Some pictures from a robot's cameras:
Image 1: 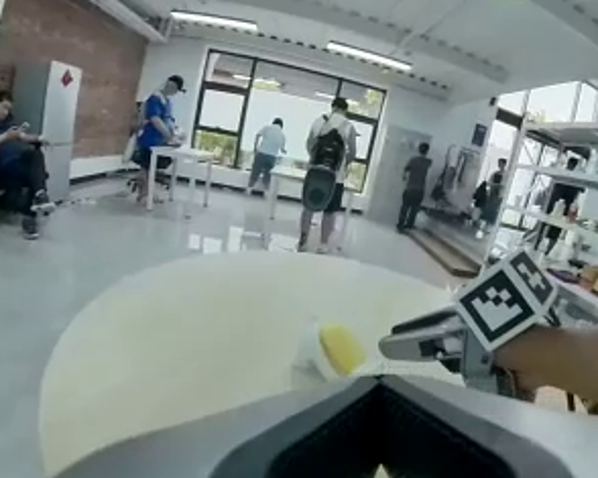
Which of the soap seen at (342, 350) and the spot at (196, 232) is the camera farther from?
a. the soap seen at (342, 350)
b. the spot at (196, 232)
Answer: b
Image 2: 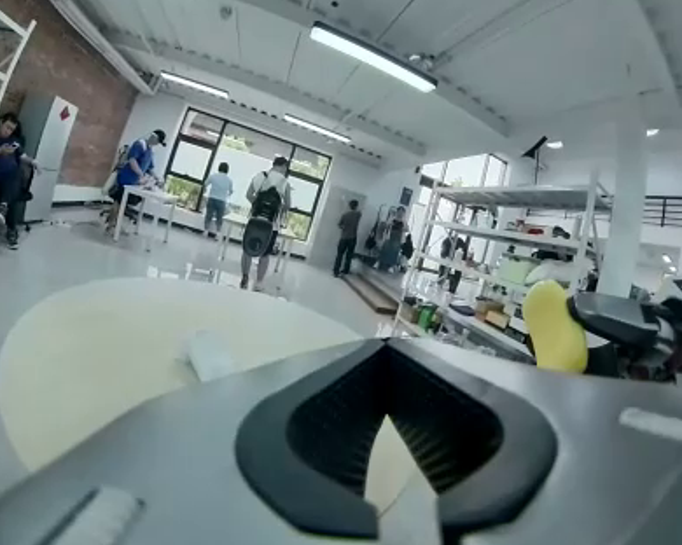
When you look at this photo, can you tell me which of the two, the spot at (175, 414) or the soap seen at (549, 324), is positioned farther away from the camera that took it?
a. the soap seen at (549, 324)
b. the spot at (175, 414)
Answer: a
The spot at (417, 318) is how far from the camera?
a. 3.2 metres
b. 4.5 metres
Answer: a
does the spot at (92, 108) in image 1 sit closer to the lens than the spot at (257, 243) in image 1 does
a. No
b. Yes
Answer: a
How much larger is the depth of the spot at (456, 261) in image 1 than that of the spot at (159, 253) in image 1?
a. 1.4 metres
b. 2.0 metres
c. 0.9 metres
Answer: c
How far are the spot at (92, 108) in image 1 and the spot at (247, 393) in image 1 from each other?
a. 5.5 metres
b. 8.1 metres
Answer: a
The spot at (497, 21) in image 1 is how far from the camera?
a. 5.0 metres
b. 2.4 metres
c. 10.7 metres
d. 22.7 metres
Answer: b
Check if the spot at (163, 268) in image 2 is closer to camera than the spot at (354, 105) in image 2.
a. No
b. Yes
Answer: b
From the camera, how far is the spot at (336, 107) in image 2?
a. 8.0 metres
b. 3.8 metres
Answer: b
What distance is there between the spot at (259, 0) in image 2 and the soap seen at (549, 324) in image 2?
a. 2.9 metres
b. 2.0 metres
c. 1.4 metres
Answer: a
